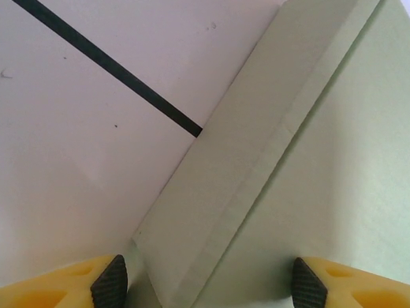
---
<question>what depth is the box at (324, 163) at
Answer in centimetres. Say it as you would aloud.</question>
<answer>Nine centimetres.</answer>
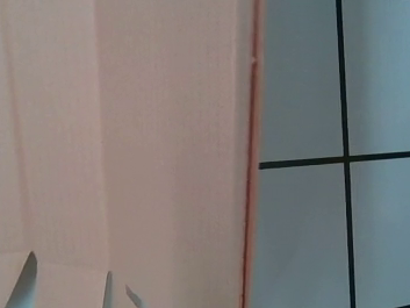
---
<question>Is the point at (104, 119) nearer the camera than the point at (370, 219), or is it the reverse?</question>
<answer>The point at (104, 119).</answer>
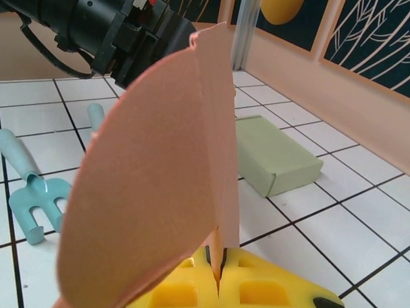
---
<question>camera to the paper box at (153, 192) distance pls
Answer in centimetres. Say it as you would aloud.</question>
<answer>Six centimetres.</answer>
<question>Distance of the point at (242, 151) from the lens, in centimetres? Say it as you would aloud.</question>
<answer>Forty-four centimetres.</answer>
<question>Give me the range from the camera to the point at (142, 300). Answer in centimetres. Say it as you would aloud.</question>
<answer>Six centimetres.</answer>
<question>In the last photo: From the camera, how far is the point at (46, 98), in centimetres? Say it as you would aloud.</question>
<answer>Fifty-four centimetres.</answer>
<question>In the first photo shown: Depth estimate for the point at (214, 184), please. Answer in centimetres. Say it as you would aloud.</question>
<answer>Nine centimetres.</answer>
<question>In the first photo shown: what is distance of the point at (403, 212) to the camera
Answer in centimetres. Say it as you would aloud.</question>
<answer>Twelve centimetres.</answer>
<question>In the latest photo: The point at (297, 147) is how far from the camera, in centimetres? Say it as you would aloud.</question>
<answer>Forty-six centimetres.</answer>
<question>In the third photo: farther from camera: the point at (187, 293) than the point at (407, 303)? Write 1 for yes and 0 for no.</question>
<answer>0</answer>
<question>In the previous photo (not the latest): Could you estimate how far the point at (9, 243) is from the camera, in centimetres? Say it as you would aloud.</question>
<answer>Nineteen centimetres.</answer>
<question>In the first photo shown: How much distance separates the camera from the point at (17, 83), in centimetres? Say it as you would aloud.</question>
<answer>Eight centimetres.</answer>
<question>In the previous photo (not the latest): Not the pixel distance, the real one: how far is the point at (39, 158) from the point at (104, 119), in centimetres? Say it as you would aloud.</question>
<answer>Three centimetres.</answer>
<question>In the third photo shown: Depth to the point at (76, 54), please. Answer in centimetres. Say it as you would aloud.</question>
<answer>Sixty-six centimetres.</answer>
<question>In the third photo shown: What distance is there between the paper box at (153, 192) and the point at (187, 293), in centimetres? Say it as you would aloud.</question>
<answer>Three centimetres.</answer>
